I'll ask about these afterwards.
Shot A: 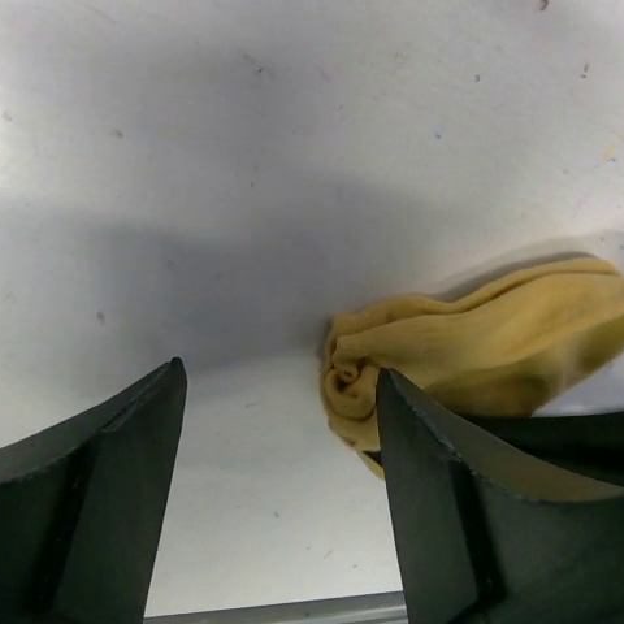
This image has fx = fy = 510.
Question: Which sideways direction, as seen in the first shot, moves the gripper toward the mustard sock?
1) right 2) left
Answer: 1

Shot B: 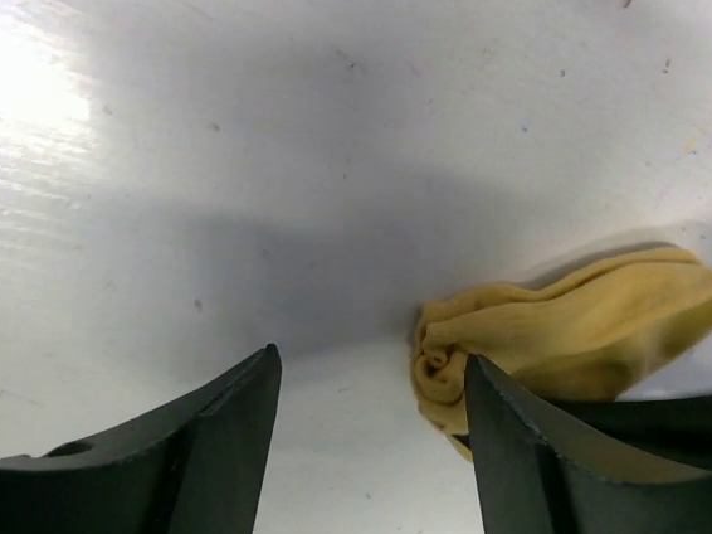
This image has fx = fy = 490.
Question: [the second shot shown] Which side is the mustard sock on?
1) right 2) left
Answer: 1

